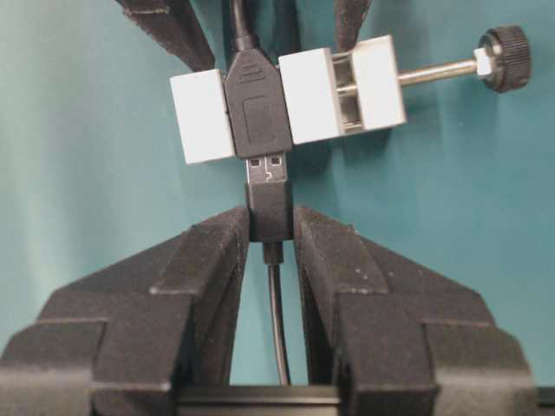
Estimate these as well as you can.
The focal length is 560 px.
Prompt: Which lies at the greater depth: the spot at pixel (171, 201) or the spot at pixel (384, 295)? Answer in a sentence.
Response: The farther one is the spot at pixel (171, 201).

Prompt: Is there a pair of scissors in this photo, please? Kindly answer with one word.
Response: No

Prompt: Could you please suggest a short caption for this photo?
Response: Gripper joining two cable connectors

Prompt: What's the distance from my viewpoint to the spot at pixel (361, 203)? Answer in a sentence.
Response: It's about 7.1 inches away.

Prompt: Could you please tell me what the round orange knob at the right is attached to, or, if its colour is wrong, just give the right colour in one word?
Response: Black

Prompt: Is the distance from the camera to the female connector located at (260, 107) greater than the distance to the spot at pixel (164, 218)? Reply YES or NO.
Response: NO

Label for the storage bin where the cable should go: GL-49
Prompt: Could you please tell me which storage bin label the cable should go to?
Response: GL-49

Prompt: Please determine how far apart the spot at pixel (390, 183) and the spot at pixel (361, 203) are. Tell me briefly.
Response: Straight line: 0.4 inches.

